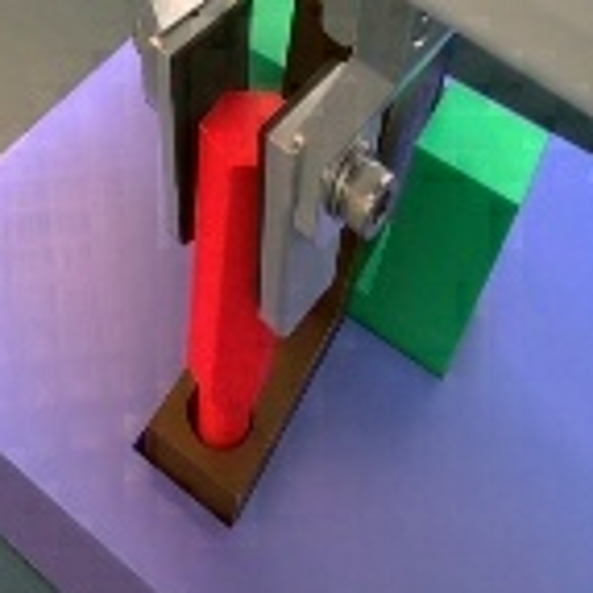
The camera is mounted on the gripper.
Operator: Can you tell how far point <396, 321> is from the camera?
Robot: 21.5 centimeters
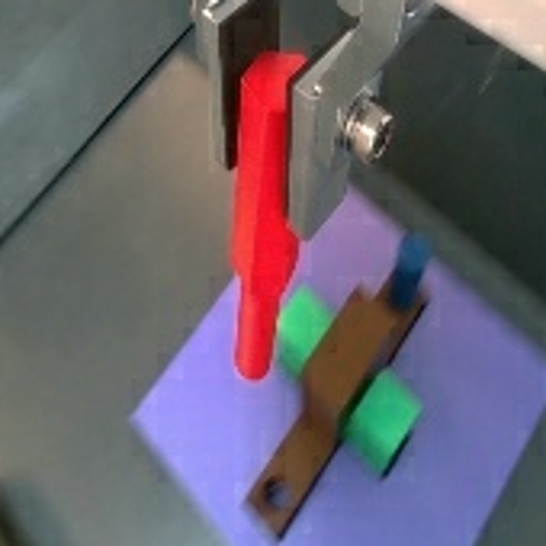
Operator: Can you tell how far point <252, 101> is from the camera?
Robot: 13.6 centimeters
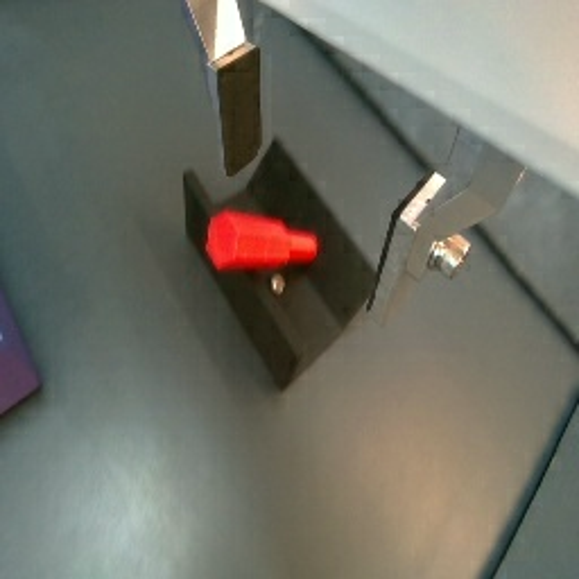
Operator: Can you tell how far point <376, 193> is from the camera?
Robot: 33.4 centimeters
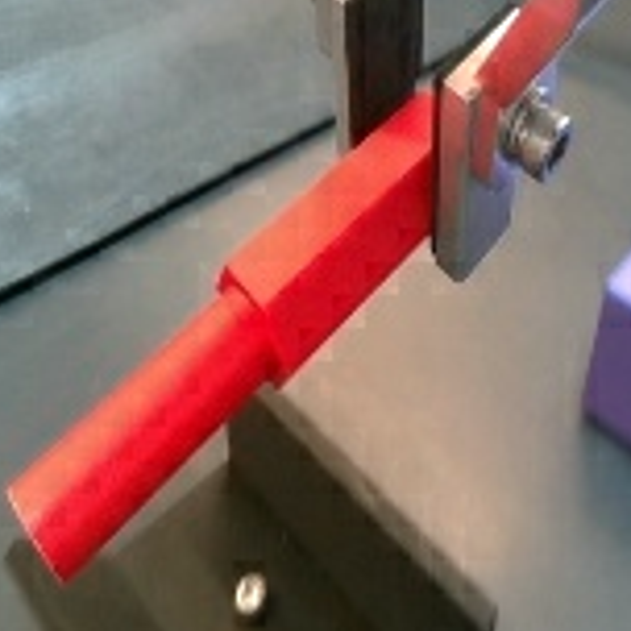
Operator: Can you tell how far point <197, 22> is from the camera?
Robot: 41.6 centimeters
